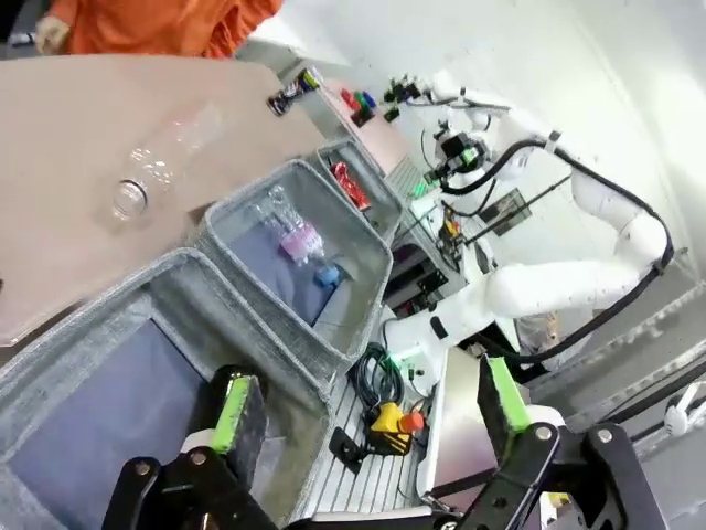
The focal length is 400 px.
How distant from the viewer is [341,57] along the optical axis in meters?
2.50

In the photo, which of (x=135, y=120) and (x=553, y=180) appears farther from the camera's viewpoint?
(x=553, y=180)

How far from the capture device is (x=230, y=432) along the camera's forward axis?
11.1 centimetres

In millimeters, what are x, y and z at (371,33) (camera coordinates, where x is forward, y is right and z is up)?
(2688, 129, 1810)

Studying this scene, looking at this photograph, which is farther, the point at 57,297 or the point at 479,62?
the point at 479,62

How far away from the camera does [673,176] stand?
2.45 meters

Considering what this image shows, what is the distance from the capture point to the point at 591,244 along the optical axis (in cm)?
302.3

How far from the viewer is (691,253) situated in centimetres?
270.5

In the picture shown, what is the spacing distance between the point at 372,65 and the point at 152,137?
9.332ft

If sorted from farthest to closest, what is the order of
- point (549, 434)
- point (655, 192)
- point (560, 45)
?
1. point (655, 192)
2. point (560, 45)
3. point (549, 434)

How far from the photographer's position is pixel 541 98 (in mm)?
2619

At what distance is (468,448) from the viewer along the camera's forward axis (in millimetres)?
869

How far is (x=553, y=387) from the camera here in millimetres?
2993

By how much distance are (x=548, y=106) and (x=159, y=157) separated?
303.6 centimetres

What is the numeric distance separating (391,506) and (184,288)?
599mm

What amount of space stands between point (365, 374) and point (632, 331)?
9.860 feet

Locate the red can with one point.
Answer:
(351,184)

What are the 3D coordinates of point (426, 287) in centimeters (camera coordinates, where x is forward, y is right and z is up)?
(222.4, 40.5, -9.3)
